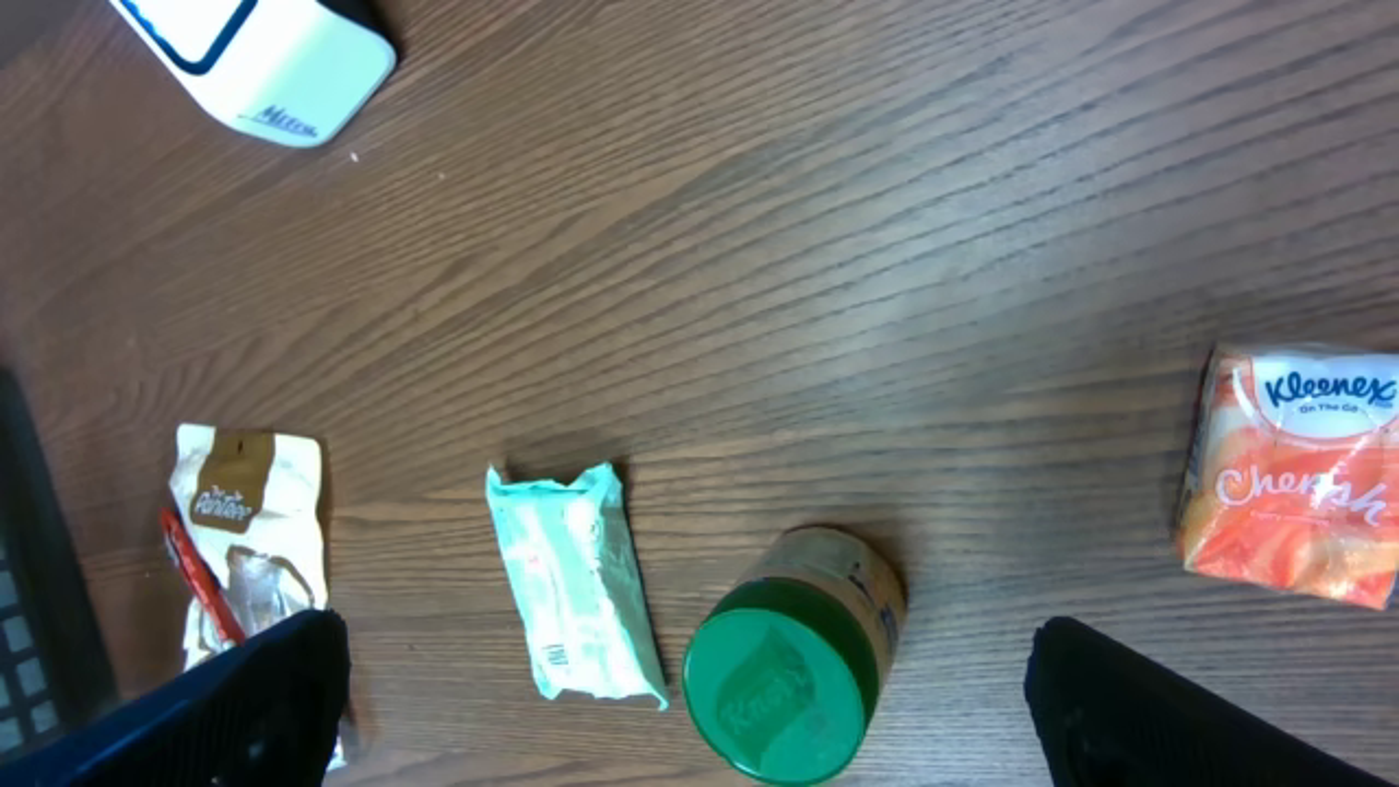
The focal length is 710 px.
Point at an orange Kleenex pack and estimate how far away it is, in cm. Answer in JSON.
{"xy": [1290, 499], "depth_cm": 21.2}
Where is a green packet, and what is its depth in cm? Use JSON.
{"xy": [560, 523], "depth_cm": 33.3}
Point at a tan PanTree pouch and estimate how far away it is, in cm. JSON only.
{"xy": [245, 479], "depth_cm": 45.4}
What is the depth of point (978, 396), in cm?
27.3
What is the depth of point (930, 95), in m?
0.263
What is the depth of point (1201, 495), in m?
0.225
